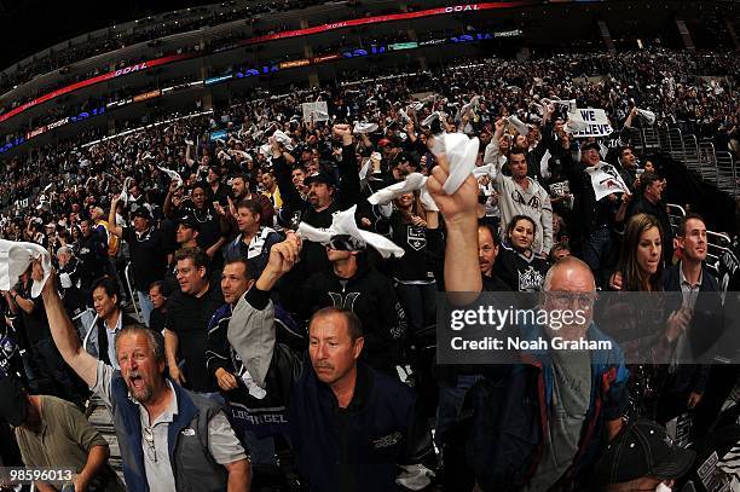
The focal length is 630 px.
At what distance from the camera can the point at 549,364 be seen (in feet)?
6.70

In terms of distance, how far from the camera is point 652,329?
301 cm

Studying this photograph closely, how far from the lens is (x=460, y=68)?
39688 mm

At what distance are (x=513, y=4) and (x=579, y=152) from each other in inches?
1558

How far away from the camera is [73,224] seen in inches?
456

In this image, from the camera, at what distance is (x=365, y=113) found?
819 inches

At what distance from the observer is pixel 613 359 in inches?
84.4

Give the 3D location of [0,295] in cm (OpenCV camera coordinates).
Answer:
(-425, 57, 720)

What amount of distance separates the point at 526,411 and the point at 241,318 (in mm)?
1141

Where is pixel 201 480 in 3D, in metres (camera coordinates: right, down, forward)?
(-0.68, 0.95, 2.54)

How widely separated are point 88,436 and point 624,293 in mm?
2735

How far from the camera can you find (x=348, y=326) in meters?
2.47

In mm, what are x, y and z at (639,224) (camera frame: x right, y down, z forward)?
(1471, -119, 3422)

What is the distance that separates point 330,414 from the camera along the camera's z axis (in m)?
2.48

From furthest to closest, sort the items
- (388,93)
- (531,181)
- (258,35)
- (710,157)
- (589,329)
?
(258,35) > (388,93) > (710,157) > (531,181) > (589,329)

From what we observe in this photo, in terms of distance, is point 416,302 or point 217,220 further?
point 217,220

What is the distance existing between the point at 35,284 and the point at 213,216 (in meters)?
3.49

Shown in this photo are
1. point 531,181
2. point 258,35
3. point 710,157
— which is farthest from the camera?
point 258,35

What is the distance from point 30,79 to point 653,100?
4080cm

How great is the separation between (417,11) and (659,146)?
32463 mm

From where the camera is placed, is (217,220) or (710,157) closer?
(217,220)

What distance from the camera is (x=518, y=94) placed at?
22391mm

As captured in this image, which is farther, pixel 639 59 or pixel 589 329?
pixel 639 59
